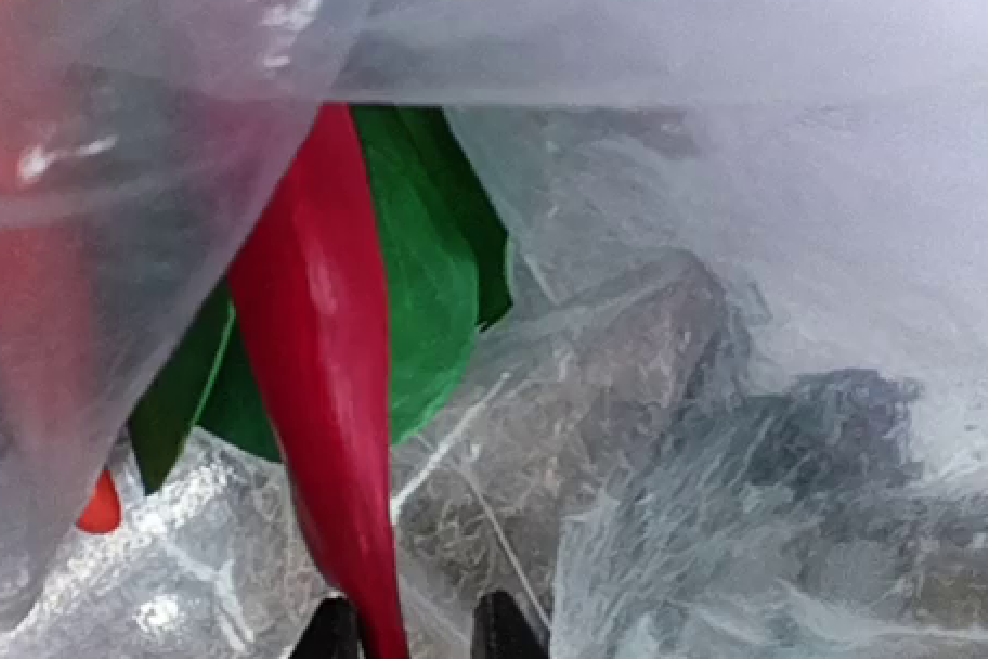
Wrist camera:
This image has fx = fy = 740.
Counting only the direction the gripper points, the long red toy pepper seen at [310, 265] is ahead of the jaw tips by 1 cm.
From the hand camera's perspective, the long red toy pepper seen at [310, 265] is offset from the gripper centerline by 5 cm up.
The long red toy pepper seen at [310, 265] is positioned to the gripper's left.
